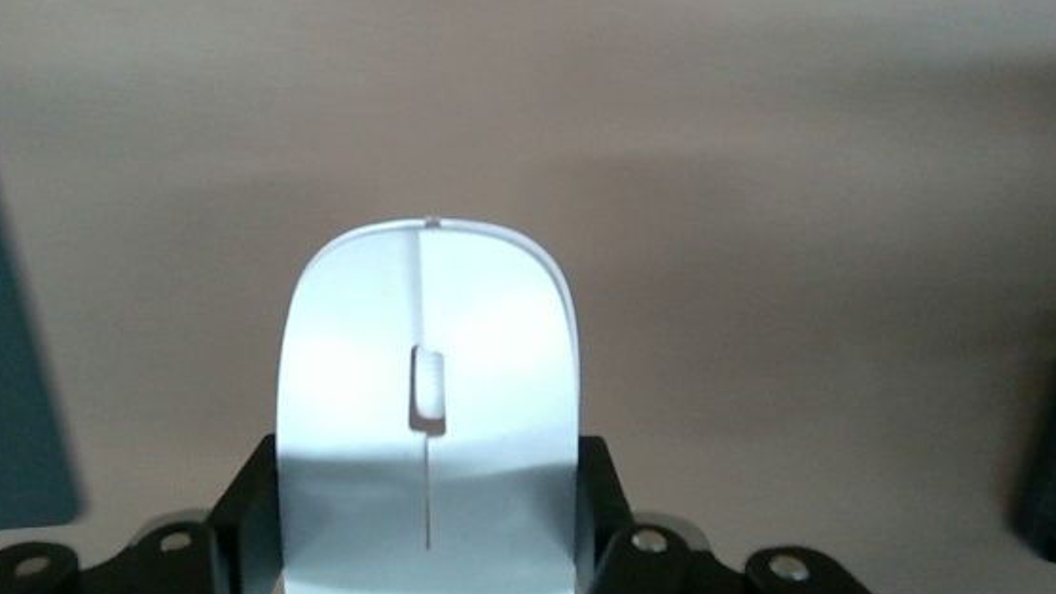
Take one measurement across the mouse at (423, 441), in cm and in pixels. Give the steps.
True size ≈ 5.9 cm
Opposite edges: (277, 441), (577, 441)
Size in the image = 577 - 277 = 300 px
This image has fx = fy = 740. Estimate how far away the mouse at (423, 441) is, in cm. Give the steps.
Distance = focal length · true size / size in the image = 740 · 5.9 / 300 = 14.6 cm
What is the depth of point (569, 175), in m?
0.276
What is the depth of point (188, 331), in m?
0.296
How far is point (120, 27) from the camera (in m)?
0.269
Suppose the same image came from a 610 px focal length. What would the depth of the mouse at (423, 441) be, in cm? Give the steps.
Distance = focal length · true size / size in the image = 610 · 5.9 / 300 = 12.0 cm
